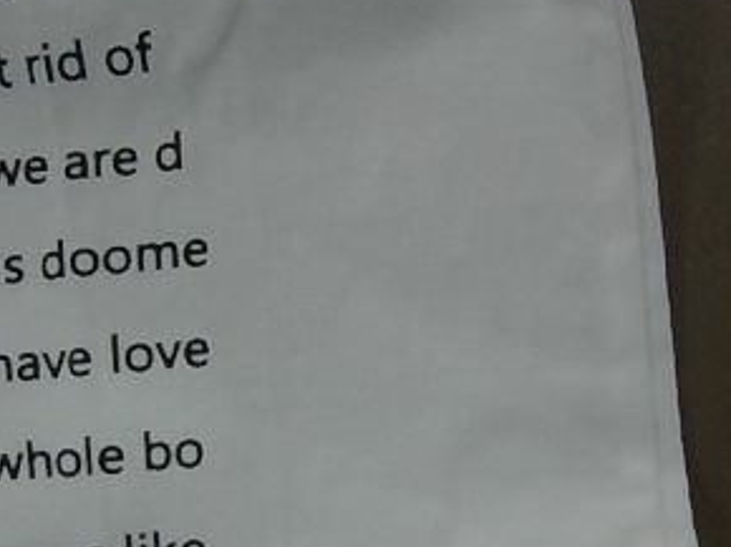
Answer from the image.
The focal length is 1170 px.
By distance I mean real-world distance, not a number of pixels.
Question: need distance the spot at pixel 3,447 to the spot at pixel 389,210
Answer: Roughly 0.102 m.

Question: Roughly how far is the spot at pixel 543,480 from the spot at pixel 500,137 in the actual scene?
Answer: ~0.075 m

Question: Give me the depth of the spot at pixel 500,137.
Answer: Somewhere near 0.255 m.

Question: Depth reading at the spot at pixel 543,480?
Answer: 0.248 m or so.

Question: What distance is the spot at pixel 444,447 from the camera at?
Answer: 0.252 m.

